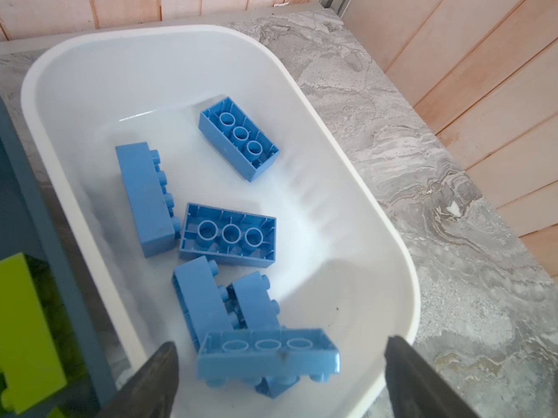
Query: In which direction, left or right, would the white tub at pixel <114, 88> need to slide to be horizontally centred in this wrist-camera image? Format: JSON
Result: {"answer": "right"}
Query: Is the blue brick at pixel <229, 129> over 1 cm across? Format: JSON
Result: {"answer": true}
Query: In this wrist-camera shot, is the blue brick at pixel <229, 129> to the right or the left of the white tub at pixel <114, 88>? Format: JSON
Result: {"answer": "right"}
